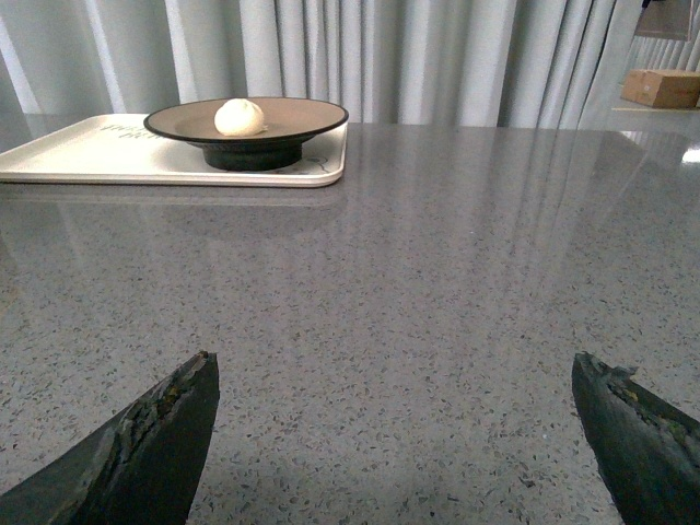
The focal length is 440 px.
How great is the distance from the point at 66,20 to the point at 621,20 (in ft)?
2.69

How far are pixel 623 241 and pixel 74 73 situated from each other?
82.9 cm

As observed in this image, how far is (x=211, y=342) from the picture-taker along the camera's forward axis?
236 millimetres

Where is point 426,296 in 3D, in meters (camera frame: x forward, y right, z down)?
(0.277, 0.048, 0.019)

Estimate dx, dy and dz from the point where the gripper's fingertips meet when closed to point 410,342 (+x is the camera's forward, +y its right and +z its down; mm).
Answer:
(138, 25, 19)

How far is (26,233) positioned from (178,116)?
231mm

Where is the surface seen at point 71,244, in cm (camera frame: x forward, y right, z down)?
(33.3, -21.5, -1.8)

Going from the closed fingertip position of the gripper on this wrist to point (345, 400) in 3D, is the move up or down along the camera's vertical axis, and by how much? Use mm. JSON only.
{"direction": "down", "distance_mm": 39}

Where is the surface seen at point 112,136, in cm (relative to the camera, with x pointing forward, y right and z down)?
(59.6, -32.8, -18.2)

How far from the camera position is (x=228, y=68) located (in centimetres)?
69.1

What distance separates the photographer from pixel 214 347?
0.23 meters

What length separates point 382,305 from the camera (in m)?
0.27

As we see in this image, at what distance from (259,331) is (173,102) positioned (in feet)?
2.08

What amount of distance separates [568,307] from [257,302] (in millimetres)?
192

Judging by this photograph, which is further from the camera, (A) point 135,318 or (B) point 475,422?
(A) point 135,318

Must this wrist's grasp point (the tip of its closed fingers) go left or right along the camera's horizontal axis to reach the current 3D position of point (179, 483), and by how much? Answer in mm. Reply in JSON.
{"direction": "left", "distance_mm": 40}

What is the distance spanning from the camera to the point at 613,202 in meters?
0.42

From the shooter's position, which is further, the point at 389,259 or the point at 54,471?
the point at 389,259

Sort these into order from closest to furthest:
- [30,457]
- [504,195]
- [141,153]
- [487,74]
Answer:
[30,457] < [504,195] < [141,153] < [487,74]

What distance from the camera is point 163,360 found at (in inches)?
8.80

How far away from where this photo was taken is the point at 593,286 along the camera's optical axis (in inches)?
11.44

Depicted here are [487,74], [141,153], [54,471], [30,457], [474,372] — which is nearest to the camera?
[54,471]

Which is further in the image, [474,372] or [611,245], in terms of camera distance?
[611,245]

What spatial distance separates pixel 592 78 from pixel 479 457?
0.65m

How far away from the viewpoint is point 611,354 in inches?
9.12

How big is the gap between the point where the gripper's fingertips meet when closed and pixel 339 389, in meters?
0.11

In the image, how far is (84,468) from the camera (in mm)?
64
